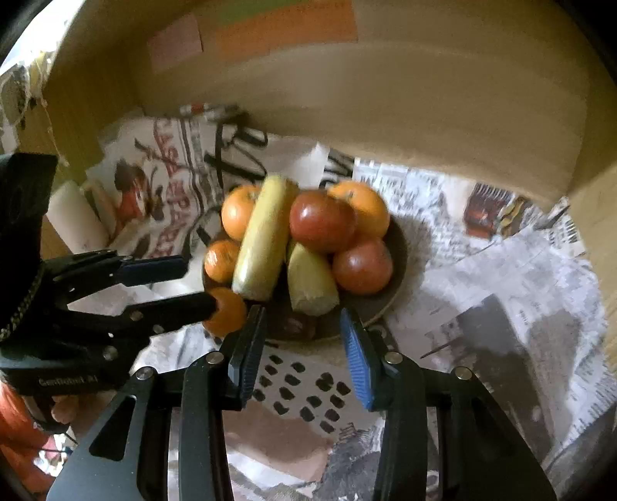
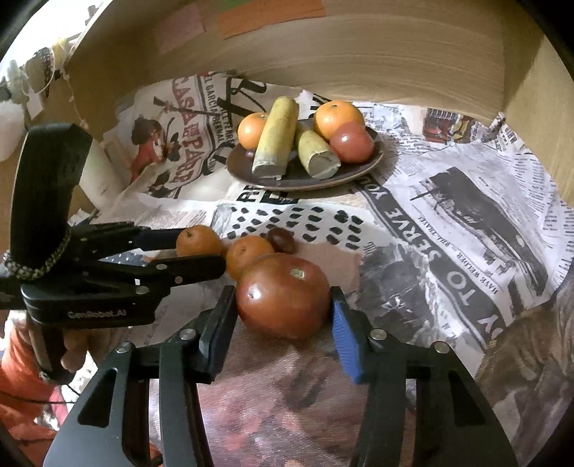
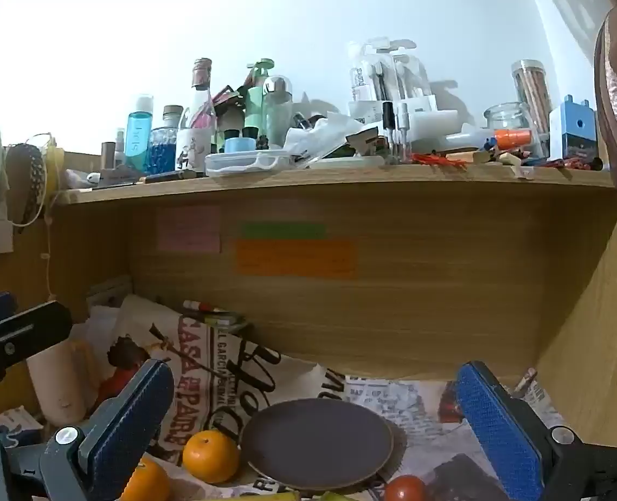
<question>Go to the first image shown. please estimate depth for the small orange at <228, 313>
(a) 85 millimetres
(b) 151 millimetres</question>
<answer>b</answer>
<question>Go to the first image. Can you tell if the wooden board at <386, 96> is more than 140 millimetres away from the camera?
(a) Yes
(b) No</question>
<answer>a</answer>
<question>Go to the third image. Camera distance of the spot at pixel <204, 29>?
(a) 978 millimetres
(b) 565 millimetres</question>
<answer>b</answer>
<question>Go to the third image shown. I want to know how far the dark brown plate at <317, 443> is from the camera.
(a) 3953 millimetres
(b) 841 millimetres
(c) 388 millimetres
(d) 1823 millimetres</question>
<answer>c</answer>
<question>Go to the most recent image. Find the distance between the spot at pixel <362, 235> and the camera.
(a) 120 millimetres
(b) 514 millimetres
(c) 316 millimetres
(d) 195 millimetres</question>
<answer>b</answer>
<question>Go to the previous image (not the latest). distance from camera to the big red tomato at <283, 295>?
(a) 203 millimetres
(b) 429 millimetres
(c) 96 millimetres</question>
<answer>c</answer>
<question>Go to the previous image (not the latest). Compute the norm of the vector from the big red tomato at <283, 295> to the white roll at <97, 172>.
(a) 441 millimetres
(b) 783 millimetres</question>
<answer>a</answer>
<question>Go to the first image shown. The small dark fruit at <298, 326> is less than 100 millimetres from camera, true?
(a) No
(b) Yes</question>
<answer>a</answer>
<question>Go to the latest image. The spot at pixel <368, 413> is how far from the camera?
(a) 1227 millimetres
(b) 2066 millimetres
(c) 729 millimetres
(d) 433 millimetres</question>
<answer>d</answer>
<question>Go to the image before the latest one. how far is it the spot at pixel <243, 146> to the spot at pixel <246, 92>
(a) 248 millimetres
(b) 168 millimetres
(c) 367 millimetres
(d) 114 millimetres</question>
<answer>d</answer>
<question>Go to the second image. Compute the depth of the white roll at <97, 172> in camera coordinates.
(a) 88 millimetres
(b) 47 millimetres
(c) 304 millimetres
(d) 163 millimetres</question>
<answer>c</answer>
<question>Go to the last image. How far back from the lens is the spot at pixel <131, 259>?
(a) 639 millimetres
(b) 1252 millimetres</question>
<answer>a</answer>
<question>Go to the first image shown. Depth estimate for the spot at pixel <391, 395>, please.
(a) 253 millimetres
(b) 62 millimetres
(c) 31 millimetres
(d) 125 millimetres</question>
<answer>b</answer>
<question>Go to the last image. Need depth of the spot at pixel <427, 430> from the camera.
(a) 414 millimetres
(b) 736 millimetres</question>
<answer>a</answer>
